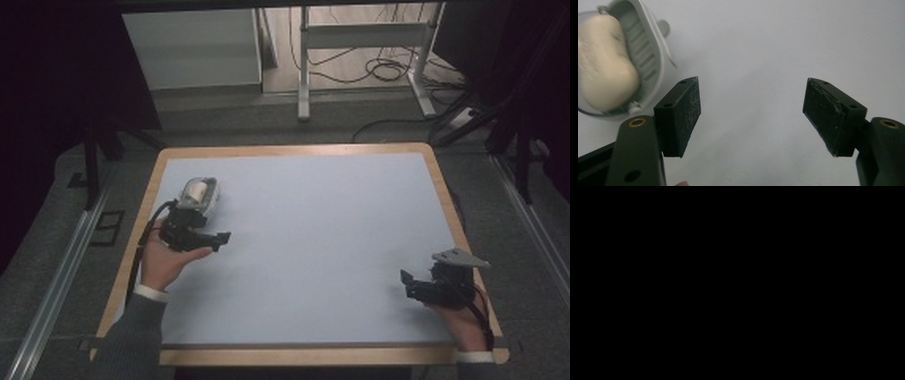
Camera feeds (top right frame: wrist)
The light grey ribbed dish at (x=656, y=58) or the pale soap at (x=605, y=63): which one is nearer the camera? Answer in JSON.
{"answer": "pale soap"}
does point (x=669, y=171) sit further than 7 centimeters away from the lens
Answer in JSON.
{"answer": true}
